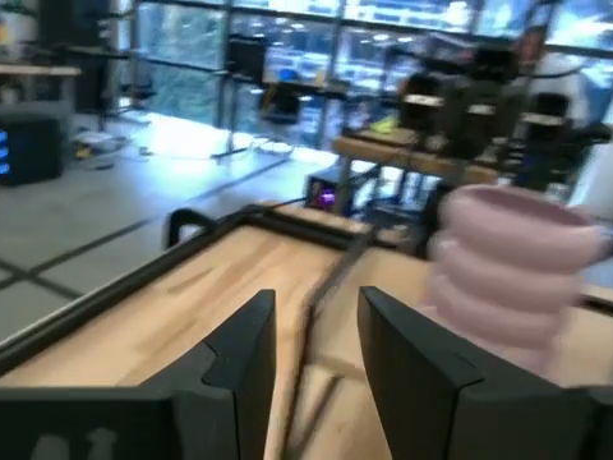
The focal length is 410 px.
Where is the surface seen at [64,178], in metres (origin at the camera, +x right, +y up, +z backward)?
(-1.942, 0.416, -3.181)

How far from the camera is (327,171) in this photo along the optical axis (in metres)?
3.021

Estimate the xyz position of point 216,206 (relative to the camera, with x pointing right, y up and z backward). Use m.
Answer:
(-0.701, 0.183, -3.176)

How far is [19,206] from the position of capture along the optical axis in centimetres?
257.6

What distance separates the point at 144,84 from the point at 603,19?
4695 mm

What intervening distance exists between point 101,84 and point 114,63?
0.831 ft

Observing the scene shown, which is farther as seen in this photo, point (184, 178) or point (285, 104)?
point (285, 104)

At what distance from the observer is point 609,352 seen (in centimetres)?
33.1

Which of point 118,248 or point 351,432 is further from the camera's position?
point 118,248

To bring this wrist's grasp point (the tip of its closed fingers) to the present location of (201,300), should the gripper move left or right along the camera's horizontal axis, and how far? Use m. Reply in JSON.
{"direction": "left", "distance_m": 0.146}

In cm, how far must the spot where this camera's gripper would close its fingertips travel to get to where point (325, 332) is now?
18.1

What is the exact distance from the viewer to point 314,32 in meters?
4.341

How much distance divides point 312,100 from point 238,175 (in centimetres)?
118.2

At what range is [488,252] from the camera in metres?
0.242

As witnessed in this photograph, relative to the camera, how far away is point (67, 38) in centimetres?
340.3

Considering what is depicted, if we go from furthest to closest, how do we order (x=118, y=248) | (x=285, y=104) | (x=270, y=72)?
(x=285, y=104) > (x=270, y=72) > (x=118, y=248)

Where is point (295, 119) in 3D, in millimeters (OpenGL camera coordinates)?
(-125, 1203, -4525)

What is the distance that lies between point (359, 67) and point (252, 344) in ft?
15.196

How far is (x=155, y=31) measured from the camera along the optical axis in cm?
469.1

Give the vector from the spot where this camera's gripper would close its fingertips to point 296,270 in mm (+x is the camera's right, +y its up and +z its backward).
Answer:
(-19, -46, -576)

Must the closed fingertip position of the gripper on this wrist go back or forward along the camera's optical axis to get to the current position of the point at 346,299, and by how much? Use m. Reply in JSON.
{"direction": "forward", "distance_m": 0.222}

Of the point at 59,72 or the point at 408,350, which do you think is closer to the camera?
the point at 408,350

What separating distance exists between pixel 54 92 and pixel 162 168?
1091mm

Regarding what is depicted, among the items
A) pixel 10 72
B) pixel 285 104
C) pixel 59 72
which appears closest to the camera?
pixel 10 72

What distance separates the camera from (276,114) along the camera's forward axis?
4.552 m

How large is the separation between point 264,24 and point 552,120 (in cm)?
450.0

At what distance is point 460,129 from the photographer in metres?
0.515
